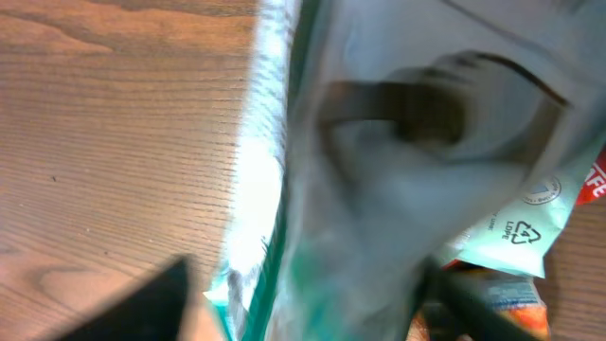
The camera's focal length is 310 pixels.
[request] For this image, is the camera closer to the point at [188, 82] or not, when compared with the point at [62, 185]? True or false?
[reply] true
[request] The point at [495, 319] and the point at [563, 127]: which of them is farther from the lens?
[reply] the point at [563, 127]
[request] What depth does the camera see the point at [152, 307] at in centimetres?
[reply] 8 cm
